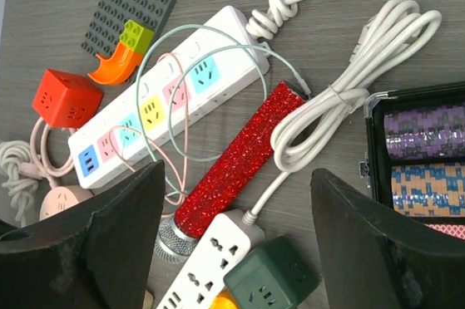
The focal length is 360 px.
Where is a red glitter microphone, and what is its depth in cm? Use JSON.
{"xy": [239, 161], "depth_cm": 34.8}
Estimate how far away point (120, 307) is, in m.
0.10
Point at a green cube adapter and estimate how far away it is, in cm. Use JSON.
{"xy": [271, 285], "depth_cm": 30.0}
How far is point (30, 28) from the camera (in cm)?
61.9
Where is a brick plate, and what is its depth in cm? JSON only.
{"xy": [126, 7], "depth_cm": 48.2}
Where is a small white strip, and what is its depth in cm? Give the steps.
Position in the image: (210, 269)
Opposite edges: (187, 260), (224, 288)
Span in pixels = sqrt((224 - 187)**2 + (288 - 260)**2) = 46 px
True span ~ 4.9 cm
Distance = focal length * true span / span in pixels = 360 * 4.9 / 46 = 38.3 cm
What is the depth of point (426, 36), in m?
0.28
